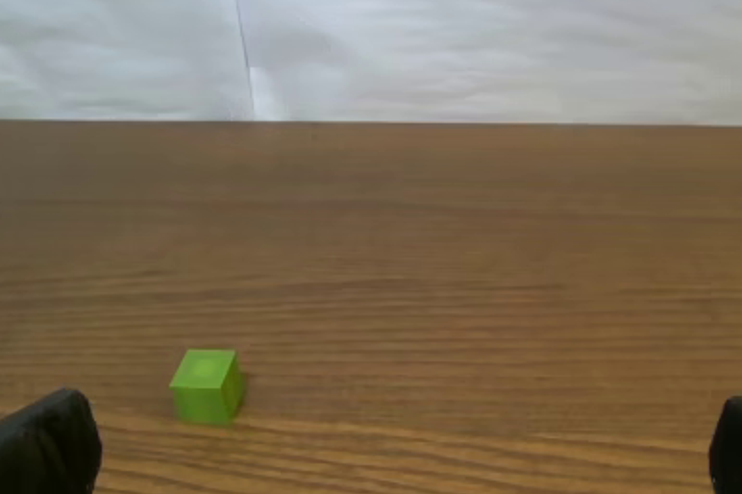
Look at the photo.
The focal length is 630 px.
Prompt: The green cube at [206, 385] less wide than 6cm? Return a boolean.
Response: True

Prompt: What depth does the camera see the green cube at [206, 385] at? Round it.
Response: ~31cm

